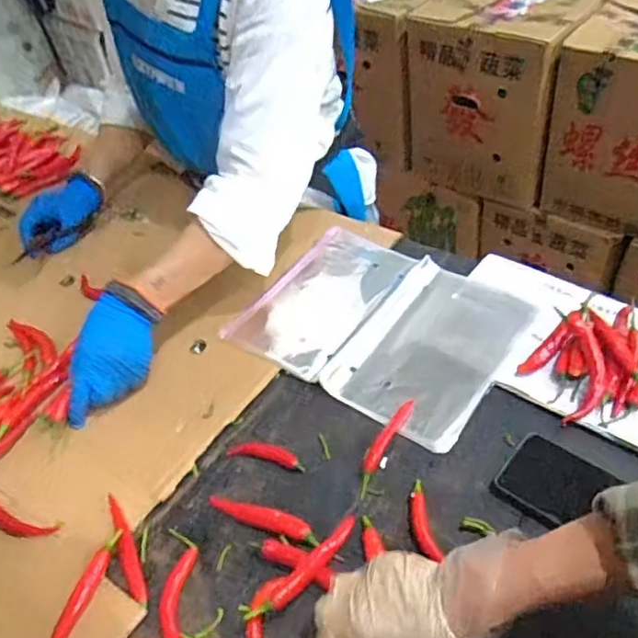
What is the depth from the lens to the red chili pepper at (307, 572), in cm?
55.1
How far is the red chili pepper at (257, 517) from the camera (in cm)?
60.0
